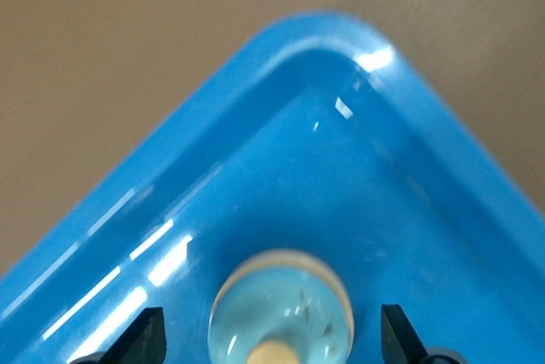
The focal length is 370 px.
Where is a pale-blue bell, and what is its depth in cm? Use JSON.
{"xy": [281, 330], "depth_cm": 13.9}
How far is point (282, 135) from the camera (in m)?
0.170
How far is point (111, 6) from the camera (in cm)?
17.1
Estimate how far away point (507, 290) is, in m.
0.168
